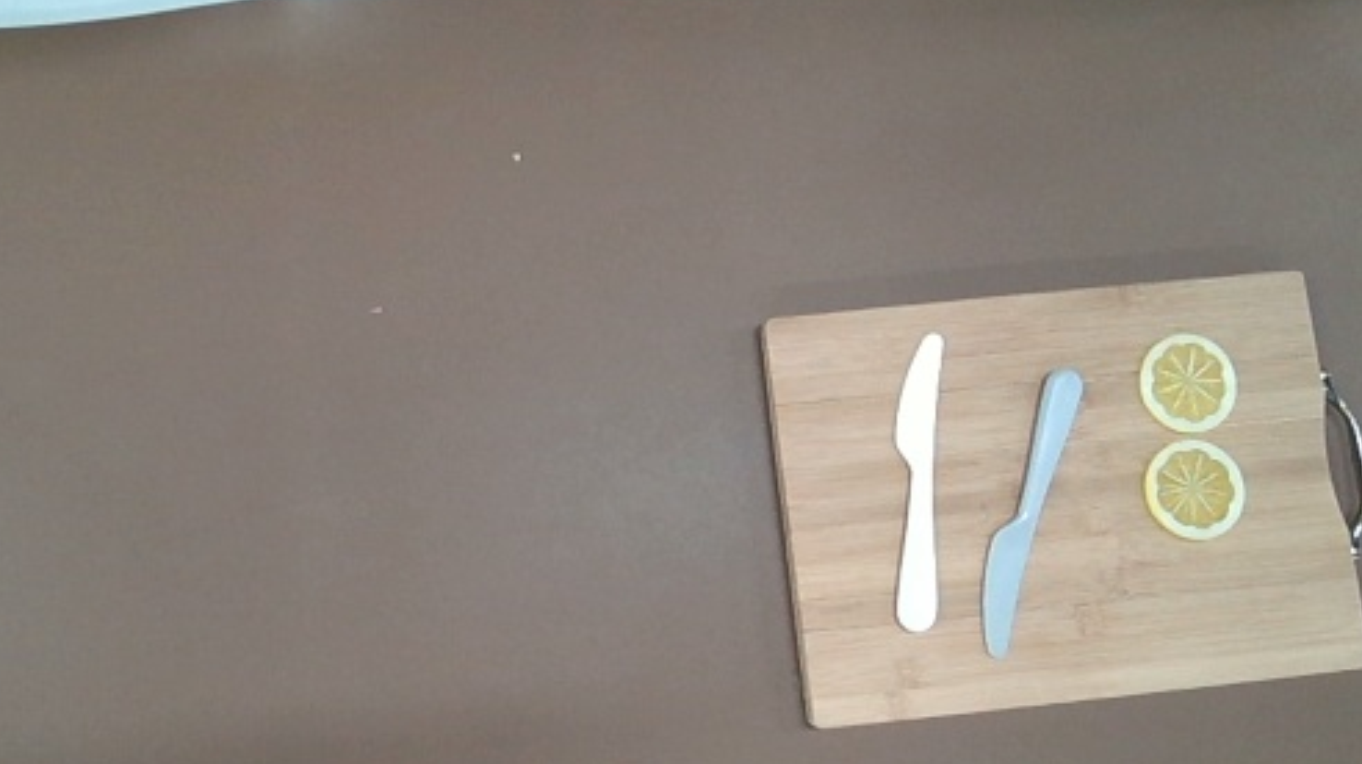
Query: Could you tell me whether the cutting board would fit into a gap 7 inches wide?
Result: No.
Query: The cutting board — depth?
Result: ~24.1 inches.
